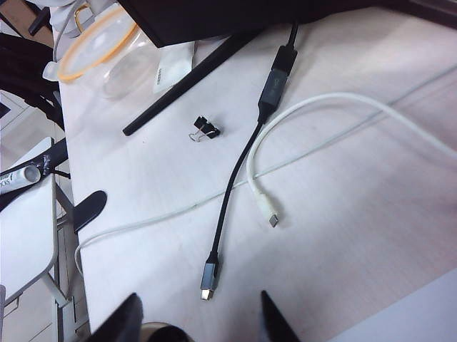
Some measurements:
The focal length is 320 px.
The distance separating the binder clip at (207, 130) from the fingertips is twenty-six centimetres.
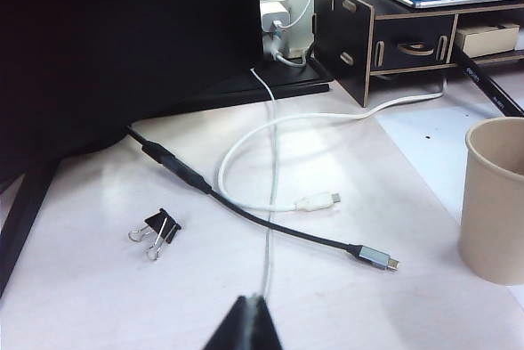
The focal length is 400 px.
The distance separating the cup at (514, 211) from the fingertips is twenty centimetres.
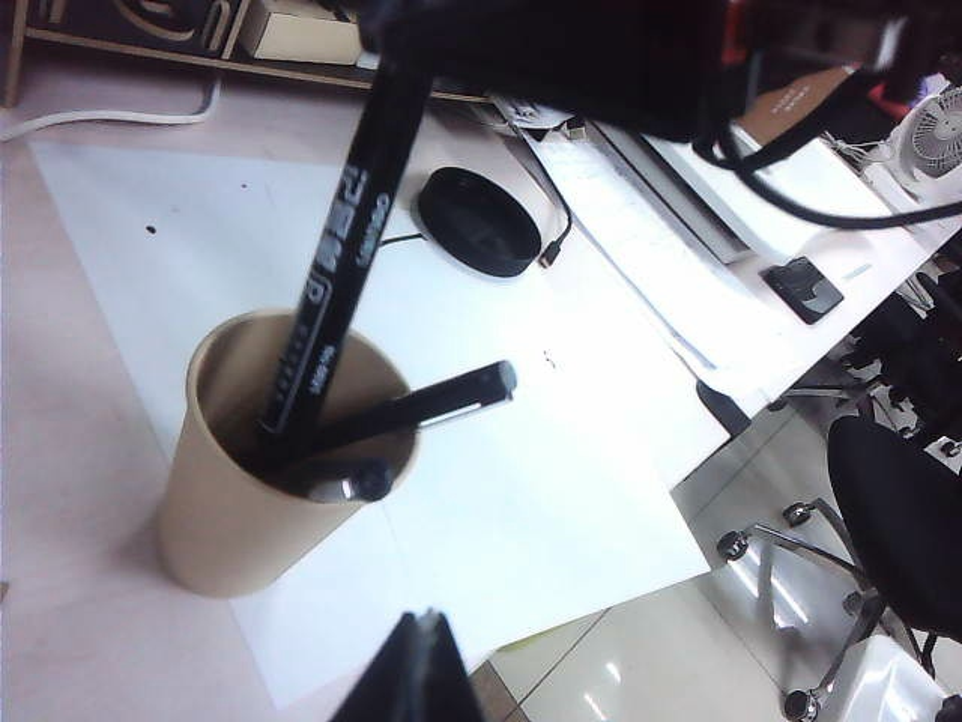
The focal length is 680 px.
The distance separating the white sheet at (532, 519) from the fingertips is twenty-eight centimetres.
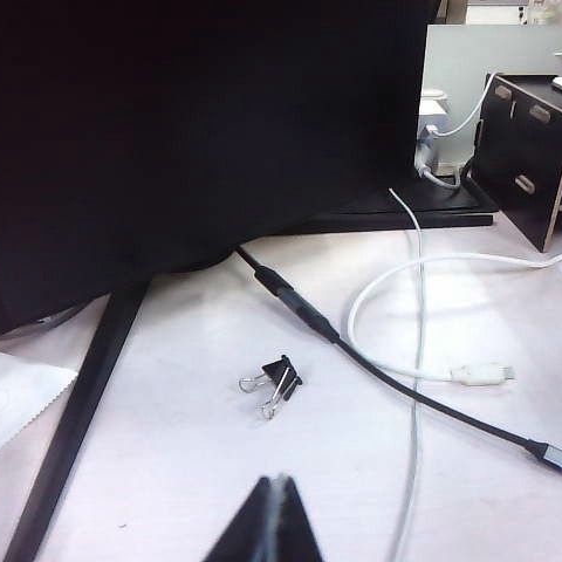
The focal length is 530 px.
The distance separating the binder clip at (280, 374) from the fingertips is twenty-two centimetres.
